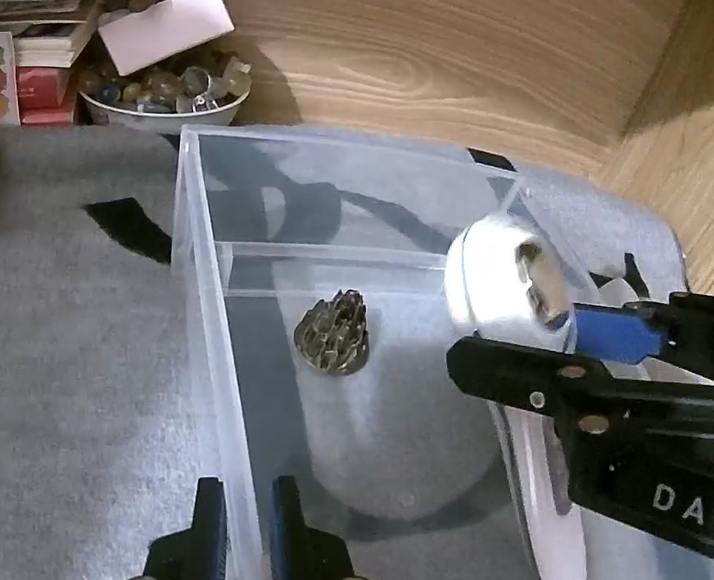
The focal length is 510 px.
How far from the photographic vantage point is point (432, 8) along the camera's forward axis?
354mm

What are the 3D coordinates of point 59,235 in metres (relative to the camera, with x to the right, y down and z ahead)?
(-0.138, -0.030, 0.208)

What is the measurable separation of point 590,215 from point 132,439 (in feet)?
1.327

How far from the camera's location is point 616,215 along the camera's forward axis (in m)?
0.419

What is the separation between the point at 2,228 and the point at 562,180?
43.0 cm

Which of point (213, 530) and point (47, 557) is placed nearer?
point (213, 530)

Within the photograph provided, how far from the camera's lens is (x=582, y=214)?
1.349 ft

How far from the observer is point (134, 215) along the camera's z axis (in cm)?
23.3

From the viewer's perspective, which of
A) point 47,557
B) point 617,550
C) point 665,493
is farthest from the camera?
point 617,550

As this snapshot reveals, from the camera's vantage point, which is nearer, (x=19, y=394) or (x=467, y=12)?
(x=19, y=394)

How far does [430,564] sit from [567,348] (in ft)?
0.298

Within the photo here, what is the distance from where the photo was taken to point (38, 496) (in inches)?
5.18

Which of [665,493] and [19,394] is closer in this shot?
[665,493]

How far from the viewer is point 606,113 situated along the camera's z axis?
46.7cm

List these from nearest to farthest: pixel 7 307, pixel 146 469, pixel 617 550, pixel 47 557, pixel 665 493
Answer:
pixel 665 493 < pixel 47 557 < pixel 146 469 < pixel 7 307 < pixel 617 550

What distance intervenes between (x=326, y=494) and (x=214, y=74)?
0.810 ft

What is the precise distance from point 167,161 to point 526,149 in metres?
0.362

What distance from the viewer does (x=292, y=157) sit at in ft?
0.634

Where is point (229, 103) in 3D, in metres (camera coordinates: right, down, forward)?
(-0.072, -0.115, 0.286)

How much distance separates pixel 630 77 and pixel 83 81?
0.496 m

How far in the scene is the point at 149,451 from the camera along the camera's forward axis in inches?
6.24

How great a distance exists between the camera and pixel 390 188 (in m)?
0.218

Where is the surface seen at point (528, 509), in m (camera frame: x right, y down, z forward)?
(0.062, 0.071, 0.154)
